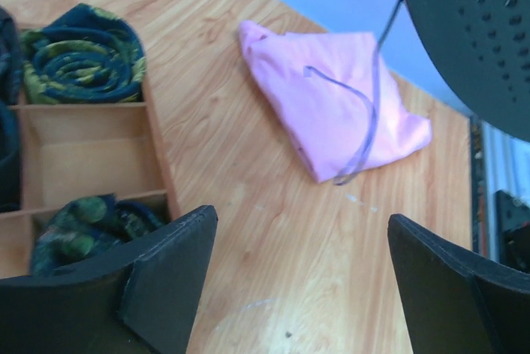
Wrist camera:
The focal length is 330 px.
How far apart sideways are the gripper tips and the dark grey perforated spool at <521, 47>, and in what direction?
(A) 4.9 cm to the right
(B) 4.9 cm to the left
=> A
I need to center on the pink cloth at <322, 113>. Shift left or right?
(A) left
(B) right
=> B
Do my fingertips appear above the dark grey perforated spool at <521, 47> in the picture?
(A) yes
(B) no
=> B
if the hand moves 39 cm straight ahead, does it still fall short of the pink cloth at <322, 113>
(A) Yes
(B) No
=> B
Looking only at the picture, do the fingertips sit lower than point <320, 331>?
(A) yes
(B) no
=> B
